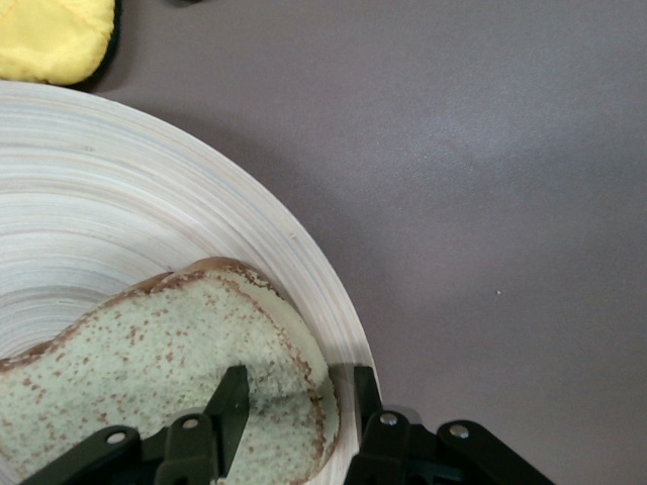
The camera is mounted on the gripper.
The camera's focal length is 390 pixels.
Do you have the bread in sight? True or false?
True.

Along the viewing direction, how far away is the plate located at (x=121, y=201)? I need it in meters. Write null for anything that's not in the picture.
0.159

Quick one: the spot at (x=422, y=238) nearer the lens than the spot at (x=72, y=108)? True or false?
False.

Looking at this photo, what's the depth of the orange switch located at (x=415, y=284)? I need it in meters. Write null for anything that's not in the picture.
null

